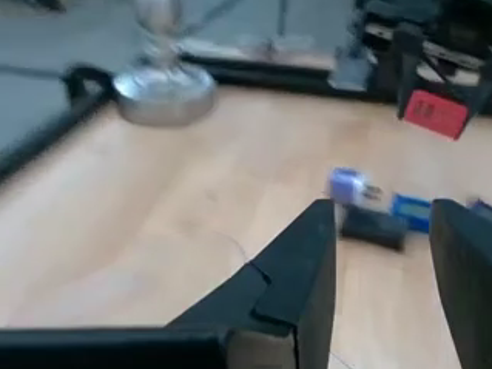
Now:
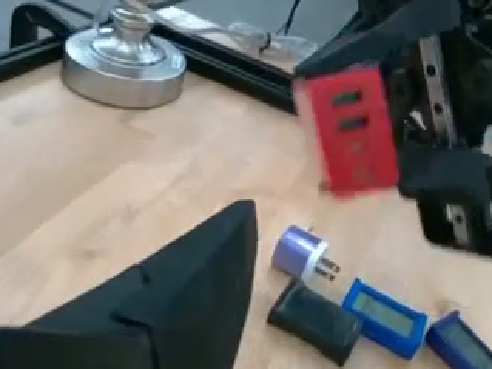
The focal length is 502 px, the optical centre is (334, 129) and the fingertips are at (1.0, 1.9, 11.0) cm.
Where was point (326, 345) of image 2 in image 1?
[386, 240]
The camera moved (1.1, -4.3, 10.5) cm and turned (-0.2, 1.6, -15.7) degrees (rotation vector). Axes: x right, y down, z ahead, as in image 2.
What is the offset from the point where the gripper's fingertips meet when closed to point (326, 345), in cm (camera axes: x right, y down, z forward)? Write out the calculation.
In image 1: (386, 240)
Lens distortion: small
Without the rotation = (386, 240) rotated by (0.2, -1.6, 15.7) degrees = (340, 246)
Shift in y = 246 - 345 = -99 px
Pixels from centre = 246 - 129 = 117 px
Depth = (focal length * move down - pixels from centre * move ahead) / shift = (502 * (-4.3) - 117 * 10.5) / (-99) = (-2158.6 - 1228.5) / (-99) = -3387.1 / (-99) = 34.2 cm
Right of the camera = (x - centre x) * depth / focal length = (326 - 334) * 34.2 / 502 = -0.5 cm
Down from the camera = (y - centre y) * depth / focal length = (345 - 129) * 34.2 / 502 = 14.7 cm
Offset = (right, down, depth) - fingertips = (-0.5, 14.7, 34.2) - (1.0, 1.9, 11.0) = (-1.5, 12.8, 23.2) cm
If I closed now, would that point be between the fingertips? no
